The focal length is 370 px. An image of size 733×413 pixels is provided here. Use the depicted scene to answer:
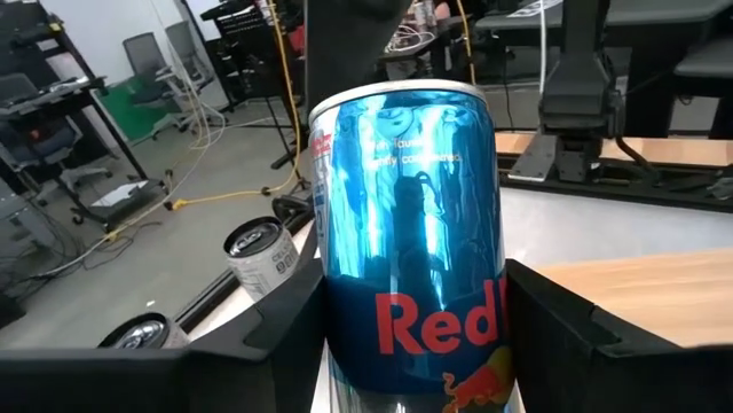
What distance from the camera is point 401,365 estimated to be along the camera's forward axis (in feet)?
0.269

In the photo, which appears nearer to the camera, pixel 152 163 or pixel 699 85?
pixel 699 85

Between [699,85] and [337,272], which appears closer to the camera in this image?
[337,272]

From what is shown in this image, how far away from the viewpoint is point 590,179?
1.640 feet

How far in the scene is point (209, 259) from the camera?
7.369 ft

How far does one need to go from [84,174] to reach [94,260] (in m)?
1.619

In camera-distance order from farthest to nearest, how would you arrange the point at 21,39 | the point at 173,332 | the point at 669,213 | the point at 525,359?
the point at 21,39 → the point at 669,213 → the point at 173,332 → the point at 525,359

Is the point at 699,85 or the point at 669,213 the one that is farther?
the point at 699,85

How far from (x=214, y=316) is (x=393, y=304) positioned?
0.471 m

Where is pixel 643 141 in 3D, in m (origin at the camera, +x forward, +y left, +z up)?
(0.564, -0.420, 0.105)

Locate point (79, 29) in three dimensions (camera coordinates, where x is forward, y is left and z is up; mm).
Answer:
(4260, 3373, 2095)

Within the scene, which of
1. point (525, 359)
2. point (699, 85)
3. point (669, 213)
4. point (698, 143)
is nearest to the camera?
point (525, 359)

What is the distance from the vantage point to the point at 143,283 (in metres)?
2.212

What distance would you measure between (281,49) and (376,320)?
2355mm

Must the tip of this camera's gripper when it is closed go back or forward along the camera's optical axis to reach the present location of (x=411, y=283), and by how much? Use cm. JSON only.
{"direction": "back", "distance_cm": 2.7}

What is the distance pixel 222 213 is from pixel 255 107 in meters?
2.539

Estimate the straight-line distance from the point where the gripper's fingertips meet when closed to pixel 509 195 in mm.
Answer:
477

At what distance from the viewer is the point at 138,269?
2373 millimetres

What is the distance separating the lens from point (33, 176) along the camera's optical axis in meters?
2.935

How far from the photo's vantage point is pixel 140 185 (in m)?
3.256

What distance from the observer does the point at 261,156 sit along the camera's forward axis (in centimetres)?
337.3

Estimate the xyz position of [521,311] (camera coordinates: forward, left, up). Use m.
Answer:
(0.083, -0.034, -0.023)

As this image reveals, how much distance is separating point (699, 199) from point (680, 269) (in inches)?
6.61

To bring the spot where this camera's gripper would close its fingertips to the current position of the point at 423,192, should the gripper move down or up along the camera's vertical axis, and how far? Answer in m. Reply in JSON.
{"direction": "up", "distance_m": 0.023}

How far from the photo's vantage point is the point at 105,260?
257.4 cm

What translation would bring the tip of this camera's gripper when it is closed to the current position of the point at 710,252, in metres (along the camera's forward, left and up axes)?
(0.217, -0.293, -0.019)

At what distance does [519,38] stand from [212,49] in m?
4.605
